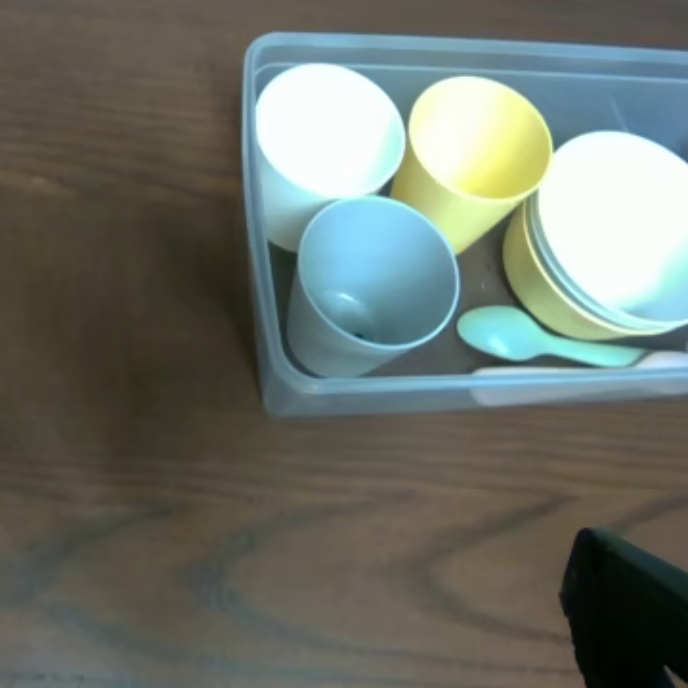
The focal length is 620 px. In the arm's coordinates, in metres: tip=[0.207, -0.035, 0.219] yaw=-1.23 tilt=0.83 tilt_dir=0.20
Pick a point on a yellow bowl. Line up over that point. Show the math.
Yellow bowl: at (547, 302)
Going straight down, the gripper lands at: (182, 572)
Gap right in the picture ≈ 0.195 m
Gap up in the picture ≈ 0.145 m
Picture right, in the arm's axes = (cos(yaw), sin(yaw)) = (cos(-1.23), sin(-1.23)) = (0.334, -0.942)
Picture up, in the arm's axes = (-sin(yaw), cos(yaw)) = (0.942, 0.334)
Move = gap right × picture right + gap up × picture up = 0.195 × (0.334, -0.942) + 0.145 × (0.942, 0.334) = (0.202, -0.135) m
Target = tip + move = (0.207, -0.035) + (0.202, -0.135) = (0.409, -0.170) m
Distance to move = √(0.202² + (-0.135)²) = 0.243 m
Already lined up (within 0.02 m)? 0.243 ≥ 0.02, so no
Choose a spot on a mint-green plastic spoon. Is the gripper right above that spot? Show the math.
Mint-green plastic spoon: at (501, 331)
Going straight down, the gripper lands at: (182, 572)
Gap right in the picture ≈ 0.177 m
Gap up in the picture ≈ 0.135 m
Picture right, in the arm's axes = (cos(yaw), sin(yaw)) = (cos(-1.23), sin(-1.23)) = (0.334, -0.942)
Picture up, in the arm's axes = (-sin(yaw), cos(yaw)) = (0.942, 0.334)
Move = gap right × picture right + gap up × picture up = 0.177 × (0.334, -0.942) + 0.135 × (0.942, 0.334) = (0.186, -0.122) m
Target = tip + move = (0.207, -0.035) + (0.186, -0.122) = (0.393, -0.157) m
Distance to move = √(0.186² + (-0.122)²) = 0.222 m
Lined up (within 0.02 m)? 0.222 ≥ 0.02, so no
